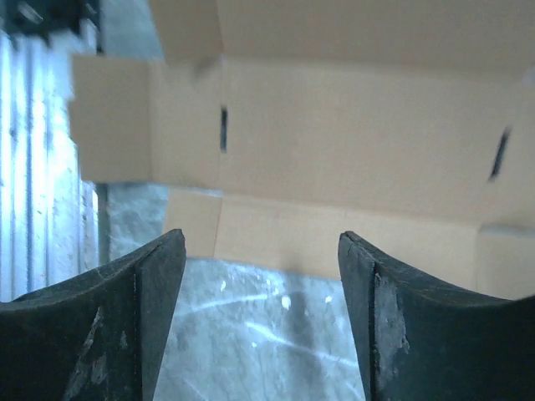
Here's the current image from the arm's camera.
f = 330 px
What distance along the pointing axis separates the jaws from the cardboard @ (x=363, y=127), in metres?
0.099m
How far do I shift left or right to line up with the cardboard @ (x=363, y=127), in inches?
2.5in to the right
